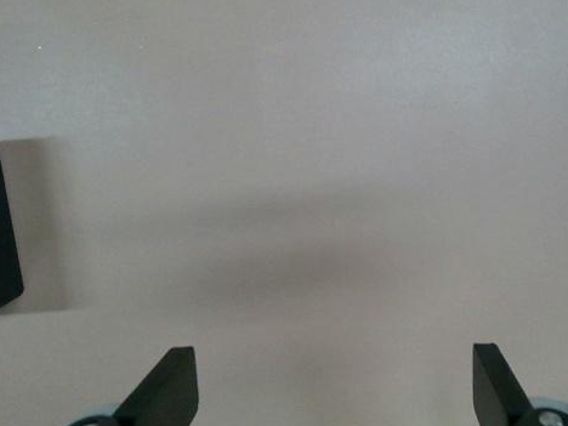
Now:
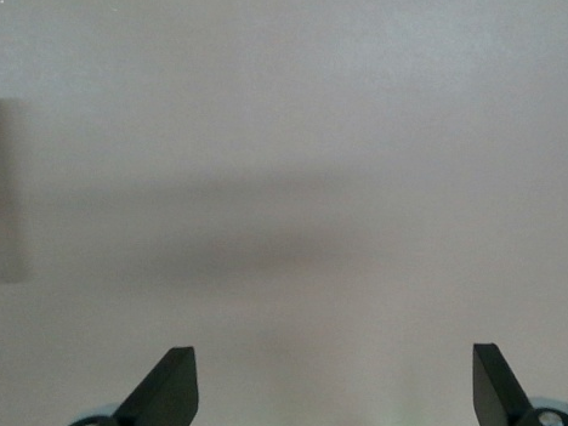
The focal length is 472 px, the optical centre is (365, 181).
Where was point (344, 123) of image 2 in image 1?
[363, 141]
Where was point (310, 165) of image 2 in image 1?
[331, 185]
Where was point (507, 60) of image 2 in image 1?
[523, 69]
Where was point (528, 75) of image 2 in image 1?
[545, 83]
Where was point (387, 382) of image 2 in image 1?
[420, 400]
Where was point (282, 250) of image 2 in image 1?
[308, 270]
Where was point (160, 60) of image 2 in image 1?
[184, 91]
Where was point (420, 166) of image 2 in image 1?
[441, 180]
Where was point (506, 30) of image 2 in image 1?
[520, 40]
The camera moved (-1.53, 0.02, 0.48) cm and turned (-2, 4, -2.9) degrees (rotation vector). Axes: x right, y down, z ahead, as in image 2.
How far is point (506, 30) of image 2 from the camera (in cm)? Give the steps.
In image 1: (520, 40)
Lens distortion: small
With the camera's turn undone = (520, 40) rotated by (2, -4, 2.9) degrees = (493, 32)
Shift in x = 493 − 506 = -13 px
Pixels from centre = 493 − 365 = 128 px
Depth = (focal length × move right − pixels from centre × move ahead) / shift = (472 × (-1.53) − 128 × 0.48) / (-13) = (-722.16 − 61.44) / (-13) = -783.6 / (-13) = 60.3 cm
